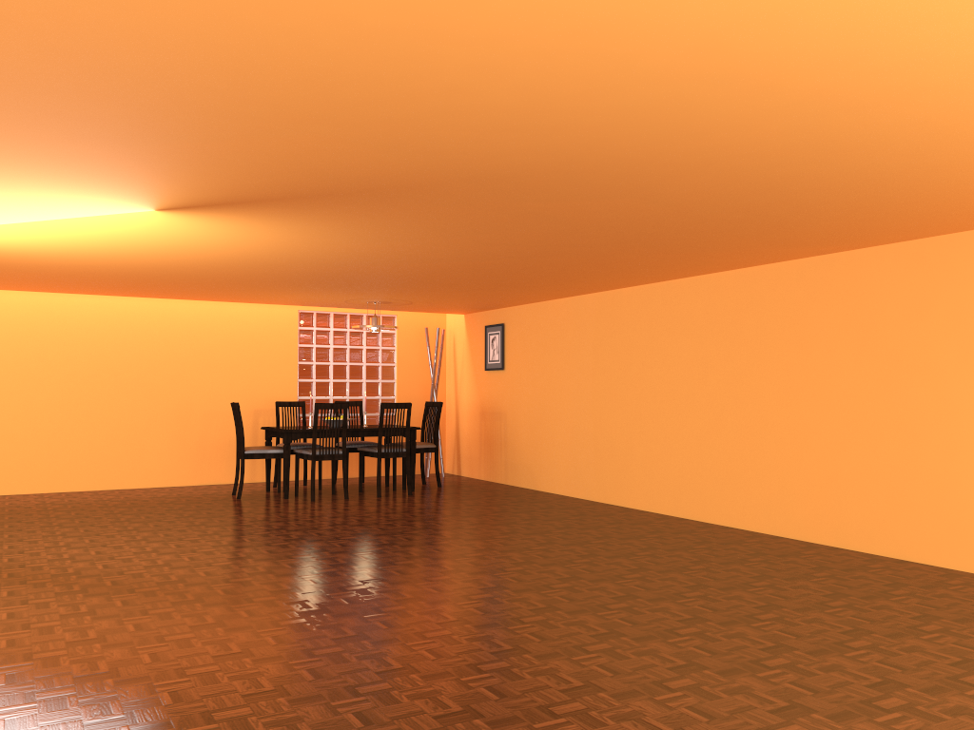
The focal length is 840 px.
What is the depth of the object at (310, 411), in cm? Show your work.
Edge pixels: (310, 395), (308, 424)
Actual span ≈ 25.6 cm
Span in pixels = √((310 − 308)² + (424 − 395)²) = 29 px
Distance = focal length × actual span ÷ span in pixels = 840 × 25.6 ÷ 29 = 741.5 cm
